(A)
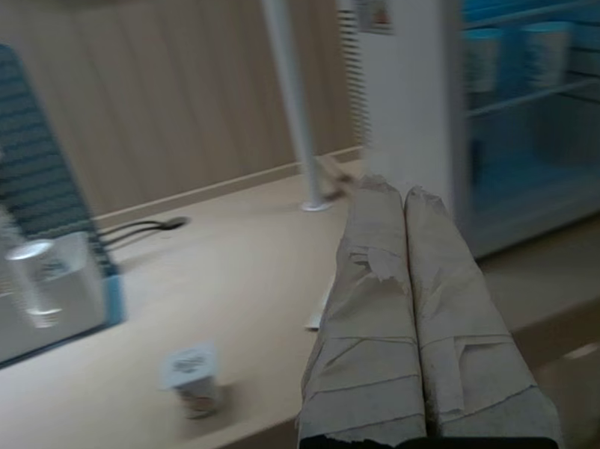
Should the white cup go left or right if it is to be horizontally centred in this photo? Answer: left
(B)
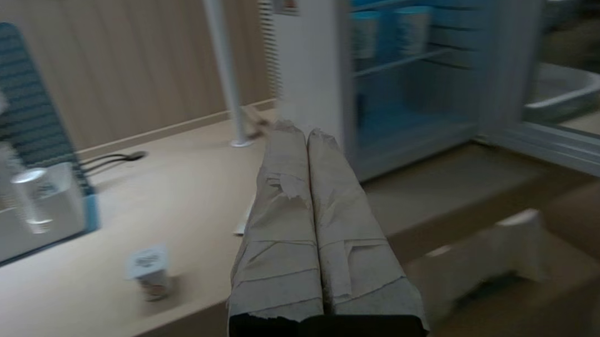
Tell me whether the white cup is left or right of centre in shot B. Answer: right
